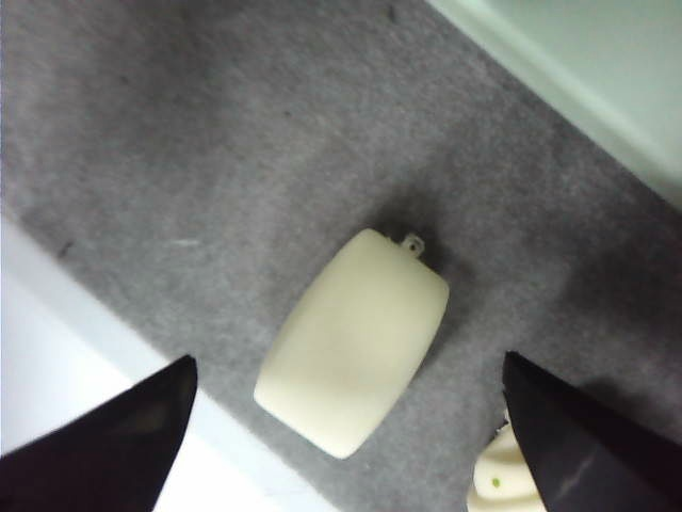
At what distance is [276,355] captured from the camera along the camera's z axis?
0.129 meters

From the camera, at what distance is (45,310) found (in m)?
0.190

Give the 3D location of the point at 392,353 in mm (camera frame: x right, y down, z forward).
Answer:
(11, 25, 123)

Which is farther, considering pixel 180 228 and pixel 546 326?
pixel 180 228

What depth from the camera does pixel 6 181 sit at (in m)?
0.183

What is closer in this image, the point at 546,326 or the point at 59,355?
the point at 546,326

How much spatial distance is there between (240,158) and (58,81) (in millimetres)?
73

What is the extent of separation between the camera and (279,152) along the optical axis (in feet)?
0.515

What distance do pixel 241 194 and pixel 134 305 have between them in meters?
0.061

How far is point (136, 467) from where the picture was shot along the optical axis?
0.310ft

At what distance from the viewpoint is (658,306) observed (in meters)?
0.140

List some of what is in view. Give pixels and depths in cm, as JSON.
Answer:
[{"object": "ridged bun", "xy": [512, 485], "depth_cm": 13.8}]

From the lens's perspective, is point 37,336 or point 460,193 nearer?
point 460,193

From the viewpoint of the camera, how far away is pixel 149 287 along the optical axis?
0.583 ft

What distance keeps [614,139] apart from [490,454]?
0.099 meters

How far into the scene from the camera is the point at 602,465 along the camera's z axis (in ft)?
0.269

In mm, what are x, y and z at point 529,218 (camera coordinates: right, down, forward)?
(53, -11, 144)

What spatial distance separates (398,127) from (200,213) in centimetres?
7.4
